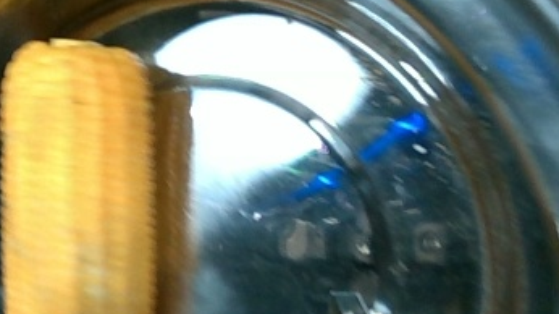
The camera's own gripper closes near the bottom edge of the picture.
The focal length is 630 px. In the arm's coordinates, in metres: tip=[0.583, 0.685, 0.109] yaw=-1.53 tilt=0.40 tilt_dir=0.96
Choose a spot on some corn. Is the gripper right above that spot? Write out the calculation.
Corn: at (78, 170)
Spot straight below the gripper: (227, 260)
Offset right in the picture ≈ -0.024 m
Offset up in the picture ≈ 0.036 m
Picture right, in the arm's axes = (cos(yaw), sin(yaw)) = (cos(-1.53), sin(-1.53)) = (0.041, -0.999)
Picture up, in the arm's axes = (-sin(yaw), cos(yaw)) = (0.999, 0.041)
Move = offset right × picture right + offset up × picture up = -0.024 × (0.041, -0.999) + 0.036 × (0.999, 0.041) = (0.035, 0.025) m
Target = tip + move = (0.583, 0.685) + (0.035, 0.025) = (0.618, 0.710) m
Length of the move = √(0.035² + 0.025²) = 0.043 m
Lined up (within 0.02 m)? 0.043 ≥ 0.02, so no
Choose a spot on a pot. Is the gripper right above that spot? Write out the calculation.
Pot: at (419, 141)
Spot straight below the gripper: (227, 260)
Offset right in the picture ≈ 0.071 m
Offset up in the picture ≈ 0.043 m
Picture right, in the arm's axes = (cos(yaw), sin(yaw)) = (cos(-1.53), sin(-1.53)) = (0.041, -0.999)
Picture up, in the arm's axes = (-sin(yaw), cos(yaw)) = (0.999, 0.041)
Move = offset right × picture right + offset up × picture up = 0.071 × (0.041, -0.999) + 0.043 × (0.999, 0.041) = (0.046, -0.069) m
Target = tip + move = (0.583, 0.685) + (0.046, -0.069) = (0.629, 0.616) m
Length of the move = √(0.046² + (-0.069)²) = 0.083 m
Lined up (within 0.02 m)? 0.083 ≥ 0.02, so no
